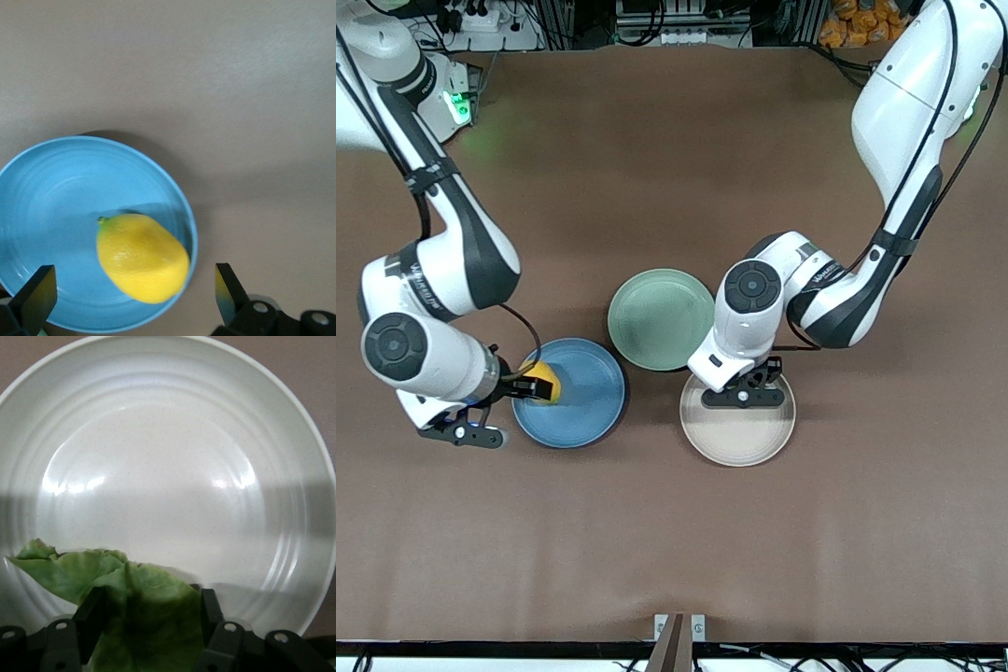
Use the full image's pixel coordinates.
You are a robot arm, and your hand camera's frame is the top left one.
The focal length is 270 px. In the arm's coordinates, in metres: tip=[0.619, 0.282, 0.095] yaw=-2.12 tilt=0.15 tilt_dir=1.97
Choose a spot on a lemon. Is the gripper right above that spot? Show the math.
Lemon: at (142, 258)
Spot straight below the gripper: (145, 228)
Error right in the image ≈ -0.001 m
Error up in the image ≈ -0.017 m
Image right, in the arm's axes = (cos(yaw), sin(yaw)) = (cos(-2.12), sin(-2.12)) = (-0.522, -0.853)
Image up, in the arm's axes = (-sin(yaw), cos(yaw)) = (0.853, -0.522)
Move = error right × image right + error up × image up = -0.001 × (-0.522, -0.853) + (-0.017) × (0.853, -0.522) = (-0.014, 0.010) m
Goal = tip + move = (0.619, 0.282) + (-0.014, 0.010) = (0.605, 0.292) m
Length of the move = √((-0.014)² + 0.010²) = 0.017 m
Lined up (within 0.02 m)? 0.017 < 0.02, so yes
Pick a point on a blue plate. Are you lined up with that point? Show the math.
Blue plate: at (48, 211)
Spot straight below the gripper: (145, 228)
Error right in the image ≈ -0.099 m
Error up in the image ≈ -0.002 m
Image right, in the arm's axes = (cos(yaw), sin(yaw)) = (cos(-2.12), sin(-2.12)) = (-0.522, -0.853)
Image up, in the arm's axes = (-sin(yaw), cos(yaw)) = (0.853, -0.522)
Move = error right × image right + error up × image up = -0.099 × (-0.522, -0.853) + (-0.002) × (0.853, -0.522) = (0.050, 0.085) m
Goal = tip + move = (0.619, 0.282) + (0.050, 0.085) = (0.669, 0.367) m
Length of the move = √(0.050² + 0.085²) = 0.099 m
Lined up (within 0.02 m)? 0.099 ≥ 0.02, so no
